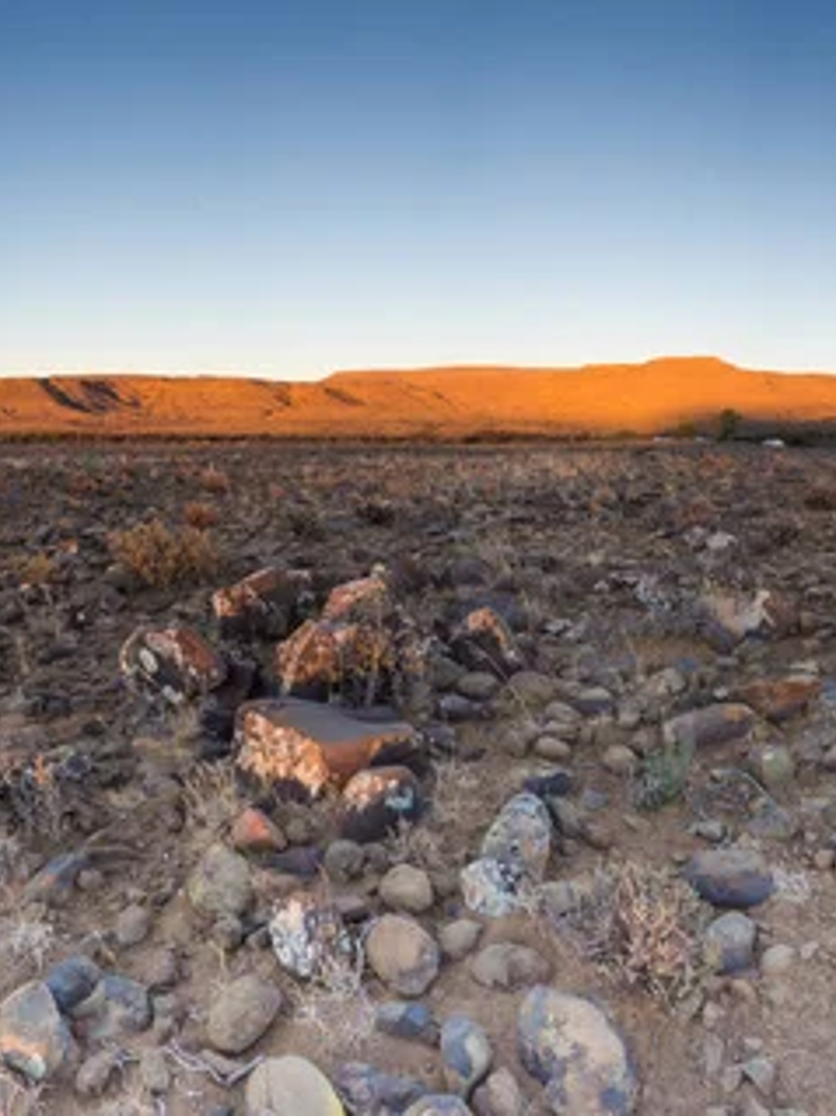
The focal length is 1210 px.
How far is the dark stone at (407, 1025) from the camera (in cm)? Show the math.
Endpoints: (374, 1012), (439, 1027)
Real size ≈ 18.3 cm
Size in the image = sqrt((439 - 374)^2 + (1027 - 1012)^2) = 67 px
Distance from the camera = focal length * real size / size in the image = 1210 * 18.3 / 67 = 330.5 cm
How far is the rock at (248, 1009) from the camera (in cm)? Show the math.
Endpoints: (267, 977), (217, 1051)
Real size ≈ 24.8 cm
Size in the image = sqrt((267 - 217)^2 + (1051 - 977)^2) = 89 px
Distance from the camera = focal length * real size / size in the image = 1210 * 24.8 / 89 = 337.2 cm
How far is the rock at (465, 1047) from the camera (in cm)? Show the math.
Endpoints: (463, 1014), (463, 1090)
Real size ≈ 20.2 cm
Size in the image = 1090 - 1014 = 76 px
Distance from the camera = focal length * real size / size in the image = 1210 * 20.2 / 76 = 321.6 cm
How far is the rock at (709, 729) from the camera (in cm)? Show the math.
Endpoints: (661, 738), (756, 715)
Real size ≈ 38.4 cm
Size in the image = sqrt((756 - 661)^2 + (738 - 715)^2) = 98 px
Distance from the camera = focal length * real size / size in the image = 1210 * 38.4 / 98 = 474.1 cm
